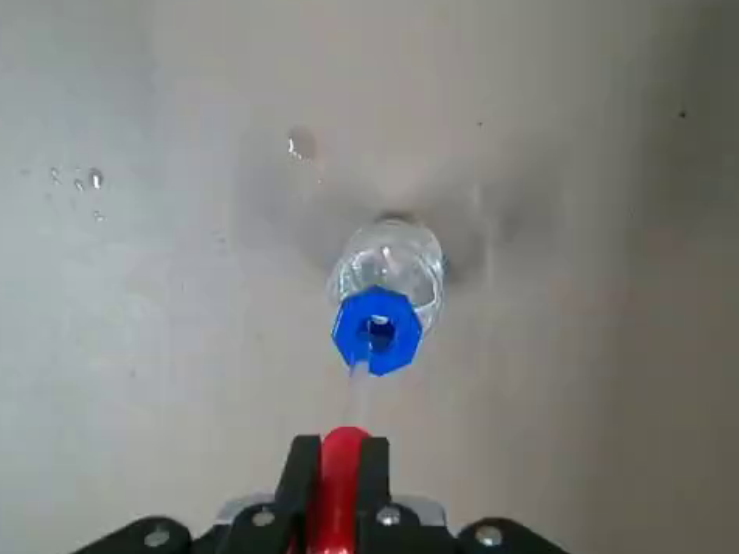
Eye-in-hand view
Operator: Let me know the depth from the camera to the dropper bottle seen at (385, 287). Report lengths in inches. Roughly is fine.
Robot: Approximately 10 inches.
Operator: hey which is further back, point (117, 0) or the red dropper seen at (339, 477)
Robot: Point (117, 0), by depth.
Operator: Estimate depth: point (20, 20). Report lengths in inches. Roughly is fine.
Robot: It's roughly 13 inches from the lens.
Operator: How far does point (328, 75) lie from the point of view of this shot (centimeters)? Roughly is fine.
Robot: Its depth is about 32 centimeters.
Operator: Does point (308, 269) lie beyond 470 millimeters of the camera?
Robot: no
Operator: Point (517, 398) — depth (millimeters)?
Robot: Maybe 359 millimeters.
